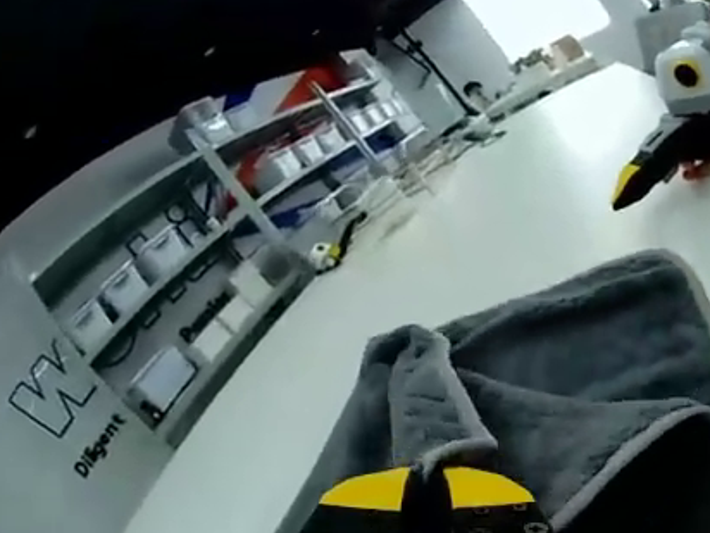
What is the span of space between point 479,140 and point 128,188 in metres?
2.653

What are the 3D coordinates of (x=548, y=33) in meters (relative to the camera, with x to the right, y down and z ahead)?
(2.632, -3.612, 4.071)

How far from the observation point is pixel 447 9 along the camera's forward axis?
4725 millimetres

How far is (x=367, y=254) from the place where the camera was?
956 millimetres

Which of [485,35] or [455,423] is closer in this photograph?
[455,423]

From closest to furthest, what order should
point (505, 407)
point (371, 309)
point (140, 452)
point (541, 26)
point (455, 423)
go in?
point (455, 423), point (505, 407), point (371, 309), point (140, 452), point (541, 26)

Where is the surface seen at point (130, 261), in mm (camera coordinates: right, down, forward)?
(-1400, -72, 1945)

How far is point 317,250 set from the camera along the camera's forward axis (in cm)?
119.4

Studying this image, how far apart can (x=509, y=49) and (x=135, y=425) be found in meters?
6.186

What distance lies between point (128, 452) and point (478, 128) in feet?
9.065

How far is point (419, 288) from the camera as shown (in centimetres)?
51.5

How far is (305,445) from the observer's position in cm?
37.0

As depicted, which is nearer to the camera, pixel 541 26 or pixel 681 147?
pixel 681 147

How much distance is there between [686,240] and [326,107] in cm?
355.9

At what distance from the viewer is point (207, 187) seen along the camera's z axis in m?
2.983

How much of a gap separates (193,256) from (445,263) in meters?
1.913

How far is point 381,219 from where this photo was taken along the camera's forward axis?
99.6 cm

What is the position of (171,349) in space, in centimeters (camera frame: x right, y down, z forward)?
(-117.0, 47.2, 204.2)

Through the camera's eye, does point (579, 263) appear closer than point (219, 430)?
Yes

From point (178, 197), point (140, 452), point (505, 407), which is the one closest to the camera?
point (505, 407)

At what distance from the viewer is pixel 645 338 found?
166mm

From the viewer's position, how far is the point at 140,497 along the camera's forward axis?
5.825 ft

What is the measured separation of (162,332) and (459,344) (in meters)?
2.583
